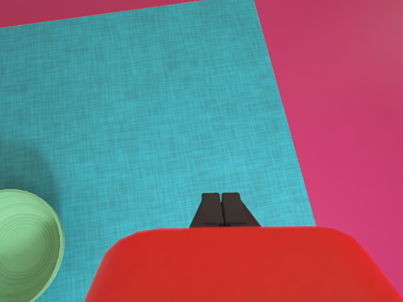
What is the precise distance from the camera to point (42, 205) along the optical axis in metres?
0.345

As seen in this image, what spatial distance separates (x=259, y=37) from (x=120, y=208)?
0.330m

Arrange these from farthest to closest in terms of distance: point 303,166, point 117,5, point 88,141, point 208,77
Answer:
point 117,5
point 303,166
point 208,77
point 88,141

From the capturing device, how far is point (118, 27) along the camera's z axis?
43.9 cm

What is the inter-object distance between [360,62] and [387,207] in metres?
0.657

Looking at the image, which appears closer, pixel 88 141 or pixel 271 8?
pixel 88 141

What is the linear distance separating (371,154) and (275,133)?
0.997m

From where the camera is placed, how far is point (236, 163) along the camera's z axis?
0.387 metres

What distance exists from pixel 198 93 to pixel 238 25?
0.134 m

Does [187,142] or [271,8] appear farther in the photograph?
[271,8]

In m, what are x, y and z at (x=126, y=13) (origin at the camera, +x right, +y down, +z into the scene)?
(-0.120, -0.220, 0.447)

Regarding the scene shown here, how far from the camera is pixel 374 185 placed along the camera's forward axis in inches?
45.33

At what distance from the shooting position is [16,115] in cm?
39.9

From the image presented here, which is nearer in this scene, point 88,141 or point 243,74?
point 88,141

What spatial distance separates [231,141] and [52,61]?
293 millimetres

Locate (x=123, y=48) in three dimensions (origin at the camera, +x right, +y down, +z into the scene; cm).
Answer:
(-11.9, -15.7, 43.0)

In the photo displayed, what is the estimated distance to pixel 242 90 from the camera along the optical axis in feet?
1.365

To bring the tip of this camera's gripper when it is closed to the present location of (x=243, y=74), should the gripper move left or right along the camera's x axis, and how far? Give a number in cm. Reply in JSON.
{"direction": "right", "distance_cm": 5.3}

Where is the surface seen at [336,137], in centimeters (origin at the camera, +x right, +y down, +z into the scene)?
(58.0, -5.8, 120.1)

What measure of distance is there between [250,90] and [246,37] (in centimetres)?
9.2

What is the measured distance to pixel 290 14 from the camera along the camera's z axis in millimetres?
1357

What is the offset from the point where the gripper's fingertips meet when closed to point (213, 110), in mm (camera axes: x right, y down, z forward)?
(7, -87, 259)

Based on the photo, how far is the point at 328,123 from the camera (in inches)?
47.90

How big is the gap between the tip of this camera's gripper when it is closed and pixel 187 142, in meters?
0.251

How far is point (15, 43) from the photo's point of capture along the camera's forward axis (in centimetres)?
42.9

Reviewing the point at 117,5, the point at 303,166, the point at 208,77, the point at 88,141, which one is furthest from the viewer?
the point at 117,5
